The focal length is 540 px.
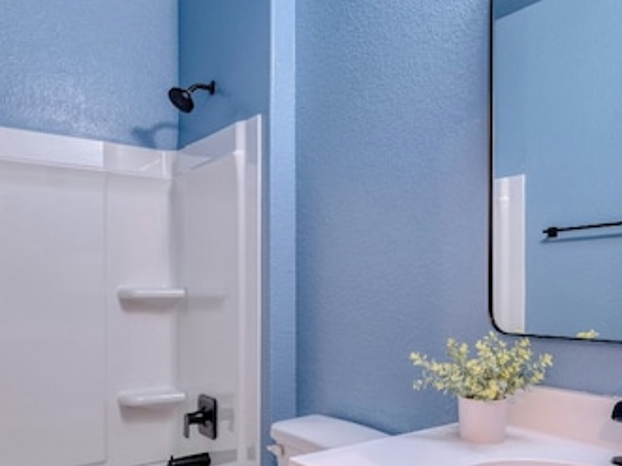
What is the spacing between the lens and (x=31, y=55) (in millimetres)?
1999

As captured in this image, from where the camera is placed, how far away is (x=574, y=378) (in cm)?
99

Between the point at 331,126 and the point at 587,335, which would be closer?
the point at 587,335

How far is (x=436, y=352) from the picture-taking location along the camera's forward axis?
1.25m

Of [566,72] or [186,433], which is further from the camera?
[186,433]

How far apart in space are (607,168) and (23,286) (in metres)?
1.76

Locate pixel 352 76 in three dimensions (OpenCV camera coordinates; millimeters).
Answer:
(115, -428, 1569)

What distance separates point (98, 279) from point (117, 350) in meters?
0.28

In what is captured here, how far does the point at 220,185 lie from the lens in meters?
1.87

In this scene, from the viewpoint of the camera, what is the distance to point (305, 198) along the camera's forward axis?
171 centimetres

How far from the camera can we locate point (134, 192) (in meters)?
2.10

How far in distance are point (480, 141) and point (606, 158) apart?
27 cm

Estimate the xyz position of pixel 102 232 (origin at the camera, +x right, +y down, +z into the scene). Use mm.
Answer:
(-774, 6, 2007)

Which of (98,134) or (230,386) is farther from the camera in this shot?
(98,134)

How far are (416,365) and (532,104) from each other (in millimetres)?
637

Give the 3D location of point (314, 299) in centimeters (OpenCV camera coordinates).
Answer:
(1, 21, 163)

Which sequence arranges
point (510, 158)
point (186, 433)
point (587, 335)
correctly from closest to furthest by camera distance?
1. point (587, 335)
2. point (510, 158)
3. point (186, 433)

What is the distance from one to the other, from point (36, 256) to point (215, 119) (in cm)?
79

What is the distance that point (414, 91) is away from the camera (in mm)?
1388

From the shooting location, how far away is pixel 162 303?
2101 millimetres

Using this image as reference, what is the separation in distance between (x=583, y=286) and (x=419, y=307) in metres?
0.39

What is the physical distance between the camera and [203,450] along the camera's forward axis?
73.1 inches

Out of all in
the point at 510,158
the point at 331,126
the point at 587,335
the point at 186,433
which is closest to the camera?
the point at 587,335
